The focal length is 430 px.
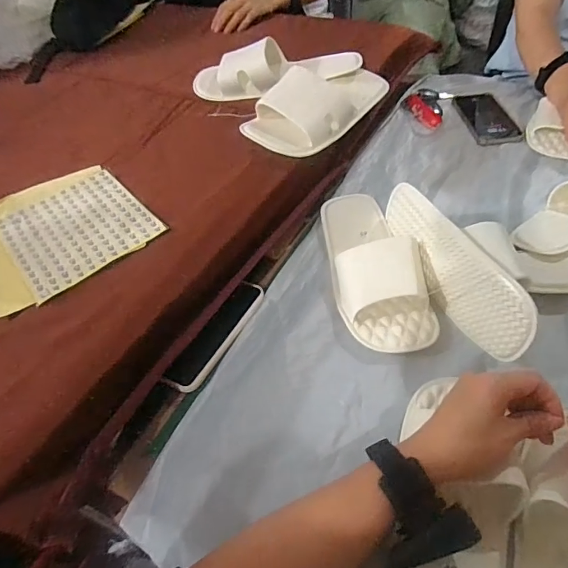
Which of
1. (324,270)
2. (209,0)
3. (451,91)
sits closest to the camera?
(324,270)

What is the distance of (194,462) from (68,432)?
124 mm

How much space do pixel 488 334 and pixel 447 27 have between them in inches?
86.48

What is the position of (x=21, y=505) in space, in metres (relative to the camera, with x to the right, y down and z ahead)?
(-0.206, 0.174, 0.336)

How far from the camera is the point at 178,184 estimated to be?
570mm

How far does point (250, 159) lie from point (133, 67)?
43.9 centimetres

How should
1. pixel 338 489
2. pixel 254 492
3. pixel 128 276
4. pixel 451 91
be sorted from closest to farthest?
pixel 338 489
pixel 254 492
pixel 128 276
pixel 451 91

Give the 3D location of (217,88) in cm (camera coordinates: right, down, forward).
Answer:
(-10.7, -31.3, 69.3)

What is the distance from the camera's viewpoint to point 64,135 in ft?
2.261

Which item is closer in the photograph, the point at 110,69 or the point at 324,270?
the point at 324,270

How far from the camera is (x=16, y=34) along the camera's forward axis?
0.927 m

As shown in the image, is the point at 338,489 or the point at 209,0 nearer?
the point at 338,489

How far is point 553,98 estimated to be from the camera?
737 mm

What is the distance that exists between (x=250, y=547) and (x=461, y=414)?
192 millimetres

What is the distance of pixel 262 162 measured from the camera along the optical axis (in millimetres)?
586

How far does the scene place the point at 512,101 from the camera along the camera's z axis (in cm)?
80.4

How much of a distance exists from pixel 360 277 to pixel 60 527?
0.388 meters

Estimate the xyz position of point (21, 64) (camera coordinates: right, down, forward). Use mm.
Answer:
(-529, -442, 882)

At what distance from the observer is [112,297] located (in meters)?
0.450

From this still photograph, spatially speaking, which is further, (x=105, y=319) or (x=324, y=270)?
(x=324, y=270)

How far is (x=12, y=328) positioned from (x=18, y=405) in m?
0.092

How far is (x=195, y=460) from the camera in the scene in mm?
433

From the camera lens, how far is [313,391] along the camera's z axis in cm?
46.9
